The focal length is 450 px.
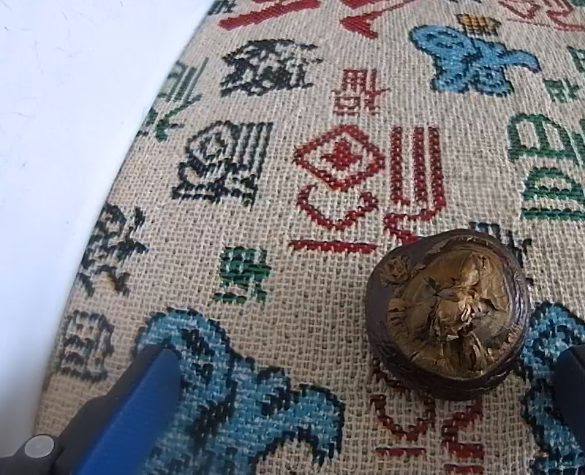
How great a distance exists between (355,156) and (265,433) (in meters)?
0.096

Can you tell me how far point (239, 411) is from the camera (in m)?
0.111

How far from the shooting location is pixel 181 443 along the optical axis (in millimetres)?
107

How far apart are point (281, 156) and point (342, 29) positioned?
0.092 m

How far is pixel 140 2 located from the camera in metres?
0.166

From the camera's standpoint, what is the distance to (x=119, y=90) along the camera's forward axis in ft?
0.530

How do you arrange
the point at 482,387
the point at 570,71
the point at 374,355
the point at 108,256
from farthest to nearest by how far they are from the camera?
the point at 570,71
the point at 108,256
the point at 374,355
the point at 482,387

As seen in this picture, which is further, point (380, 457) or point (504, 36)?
point (504, 36)

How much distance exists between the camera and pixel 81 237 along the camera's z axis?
0.146 metres

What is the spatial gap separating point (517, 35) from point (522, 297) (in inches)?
6.35

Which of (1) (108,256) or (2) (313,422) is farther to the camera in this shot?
(1) (108,256)

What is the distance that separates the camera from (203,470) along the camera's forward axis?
10.3cm

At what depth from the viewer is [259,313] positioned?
0.126m

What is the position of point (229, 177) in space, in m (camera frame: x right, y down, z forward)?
(-0.022, -0.021, 0.157)

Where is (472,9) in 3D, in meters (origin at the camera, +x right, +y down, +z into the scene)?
(0.094, -0.125, 0.209)

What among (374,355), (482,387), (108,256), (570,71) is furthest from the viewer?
(570,71)

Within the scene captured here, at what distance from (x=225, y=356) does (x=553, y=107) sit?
15.7 centimetres

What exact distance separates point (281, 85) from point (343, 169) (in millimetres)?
57

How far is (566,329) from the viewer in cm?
10.8

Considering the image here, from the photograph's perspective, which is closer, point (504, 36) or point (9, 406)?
point (9, 406)

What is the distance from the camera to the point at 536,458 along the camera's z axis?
0.090m

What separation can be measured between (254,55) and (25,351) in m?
0.159

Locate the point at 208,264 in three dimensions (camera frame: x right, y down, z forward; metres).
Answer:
(-0.026, 0.008, 0.138)
